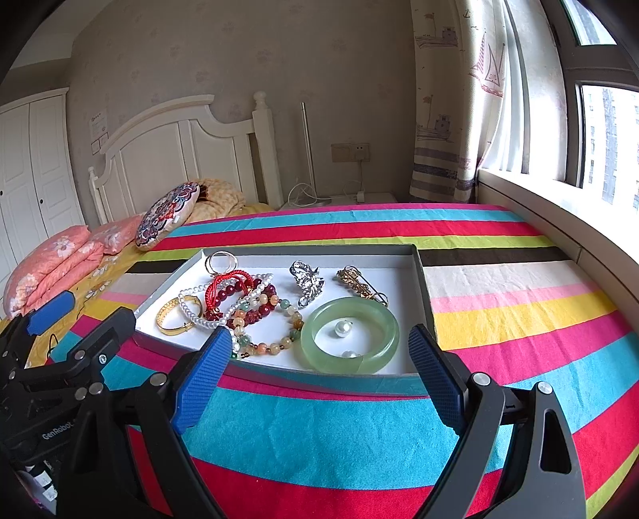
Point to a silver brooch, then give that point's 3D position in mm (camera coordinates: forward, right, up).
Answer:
(307,281), at (262, -14, -18)

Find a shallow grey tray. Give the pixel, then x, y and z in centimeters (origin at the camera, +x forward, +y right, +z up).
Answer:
(423, 279), at (21.3, 9.3, -1.4)

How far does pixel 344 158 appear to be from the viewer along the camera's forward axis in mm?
1067

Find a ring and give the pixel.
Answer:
[222, 262]

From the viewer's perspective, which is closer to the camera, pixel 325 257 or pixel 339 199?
pixel 325 257

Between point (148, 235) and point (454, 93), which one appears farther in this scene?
point (148, 235)

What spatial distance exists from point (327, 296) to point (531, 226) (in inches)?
17.28

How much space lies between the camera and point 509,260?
10.67 inches

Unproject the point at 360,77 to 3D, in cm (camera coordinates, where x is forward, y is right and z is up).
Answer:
(85.4, 17.6, 83.2)

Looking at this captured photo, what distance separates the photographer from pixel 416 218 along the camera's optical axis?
1.384ft

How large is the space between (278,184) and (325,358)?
1.084m

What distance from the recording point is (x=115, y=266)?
32.55 inches

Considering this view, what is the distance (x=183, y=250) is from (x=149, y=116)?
1.197 meters

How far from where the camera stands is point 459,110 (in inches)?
22.98

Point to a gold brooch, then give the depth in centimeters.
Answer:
[361,286], 24.9 centimeters

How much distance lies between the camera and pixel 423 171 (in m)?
0.772

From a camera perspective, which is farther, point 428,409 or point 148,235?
point 148,235

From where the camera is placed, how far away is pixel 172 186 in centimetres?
117.7

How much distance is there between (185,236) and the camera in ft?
1.612

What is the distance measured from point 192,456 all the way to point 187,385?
116mm

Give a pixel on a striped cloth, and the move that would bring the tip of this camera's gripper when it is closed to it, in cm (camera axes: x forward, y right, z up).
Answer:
(319,430), offset (0.5, -0.2, -7.2)

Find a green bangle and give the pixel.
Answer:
(350, 334)

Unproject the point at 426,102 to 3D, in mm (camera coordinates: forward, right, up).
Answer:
(661, 363, 559)
